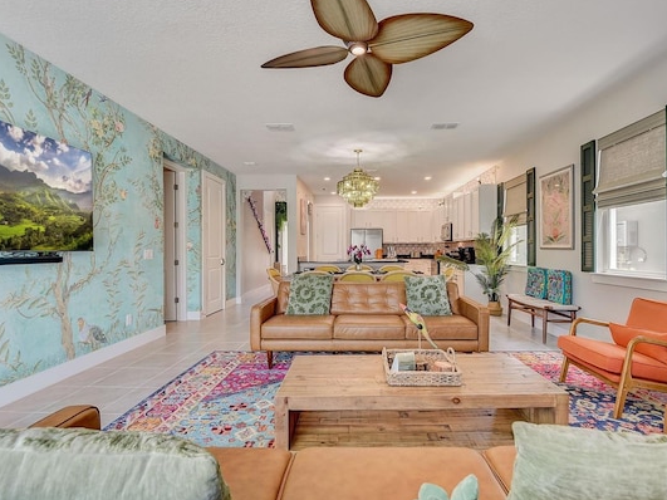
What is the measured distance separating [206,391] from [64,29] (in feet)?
9.53

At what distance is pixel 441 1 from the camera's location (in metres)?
2.18

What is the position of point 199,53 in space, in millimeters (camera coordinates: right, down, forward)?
(-1066, -1580, 2857)

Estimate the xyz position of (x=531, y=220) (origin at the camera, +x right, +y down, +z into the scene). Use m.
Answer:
(2.97, -0.44, 4.95)

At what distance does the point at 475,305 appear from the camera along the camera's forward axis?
130 inches

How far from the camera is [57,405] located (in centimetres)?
274

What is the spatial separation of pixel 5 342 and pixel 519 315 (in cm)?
604

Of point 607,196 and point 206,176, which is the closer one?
point 607,196

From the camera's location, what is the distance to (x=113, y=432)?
64cm

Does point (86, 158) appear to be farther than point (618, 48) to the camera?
Yes

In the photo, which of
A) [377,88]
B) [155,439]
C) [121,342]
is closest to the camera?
[155,439]

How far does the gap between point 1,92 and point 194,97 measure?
4.82ft

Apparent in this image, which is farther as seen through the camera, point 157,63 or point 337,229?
point 337,229

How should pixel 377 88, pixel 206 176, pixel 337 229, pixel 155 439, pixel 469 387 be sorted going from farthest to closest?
1. pixel 337 229
2. pixel 206 176
3. pixel 377 88
4. pixel 469 387
5. pixel 155 439

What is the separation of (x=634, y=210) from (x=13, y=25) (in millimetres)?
5527

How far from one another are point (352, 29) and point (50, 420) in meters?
2.12

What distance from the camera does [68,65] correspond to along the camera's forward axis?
3.18 meters

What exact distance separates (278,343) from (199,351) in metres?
1.25

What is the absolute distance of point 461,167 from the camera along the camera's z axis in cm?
658

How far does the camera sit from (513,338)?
13.9ft

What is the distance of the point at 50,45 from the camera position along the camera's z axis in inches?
113

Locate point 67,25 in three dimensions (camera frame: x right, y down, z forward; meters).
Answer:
(-1.88, -1.59, 2.59)

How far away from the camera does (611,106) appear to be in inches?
135
